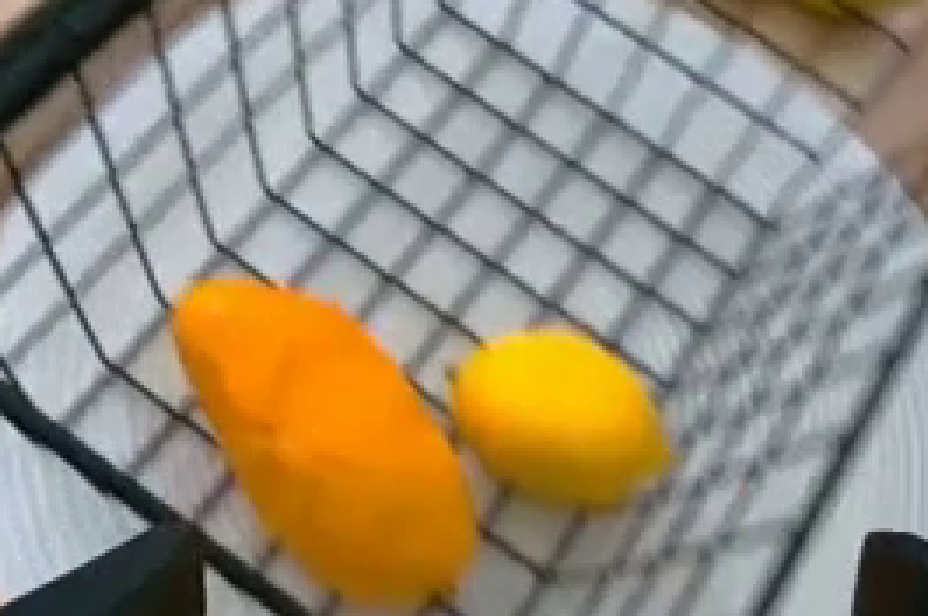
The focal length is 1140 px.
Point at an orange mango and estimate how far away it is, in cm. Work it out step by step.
Location: (330, 432)
Opposite edges: (218, 278), (433, 601)
Size in the image = √((433 - 218)² + (601 - 278)²) = 388 px
Real size ≈ 11.6 cm
Depth = focal length · real size / size in the image = 1140 · 11.6 / 388 = 34.1 cm
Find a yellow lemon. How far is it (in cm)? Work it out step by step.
Location: (558, 414)
Opposite edges: (497, 336), (621, 501)
Size in the image = √((621 - 497)² + (501 - 336)²) = 206 px
Real size ≈ 6.4 cm
Depth = focal length · real size / size in the image = 1140 · 6.4 / 206 = 35.4 cm
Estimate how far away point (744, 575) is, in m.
0.38
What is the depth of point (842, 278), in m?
0.44
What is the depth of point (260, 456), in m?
0.32
